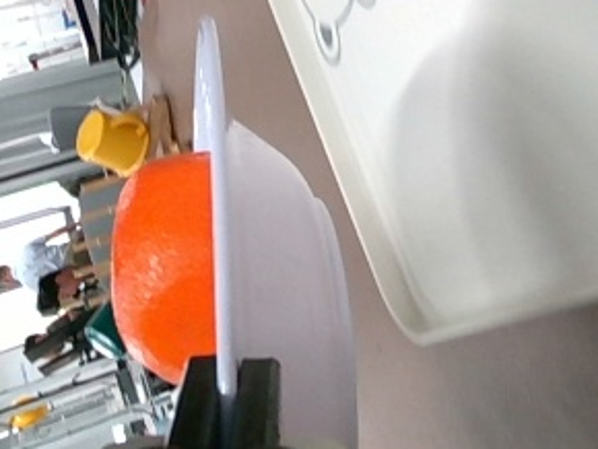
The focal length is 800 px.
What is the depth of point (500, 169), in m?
0.309
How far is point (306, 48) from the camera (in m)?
0.473
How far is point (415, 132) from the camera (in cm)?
36.9
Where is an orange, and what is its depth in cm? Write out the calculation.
Pixel: (161, 219)
Opposite edges: (158, 158), (165, 376)
Span in the image = √((165 - 158)² + (376 - 158)²) = 218 px
Physical span ≈ 5.8 cm
Distance from the camera = focal length × physical span / span in the image = 800 × 5.8 / 218 = 21.3 cm
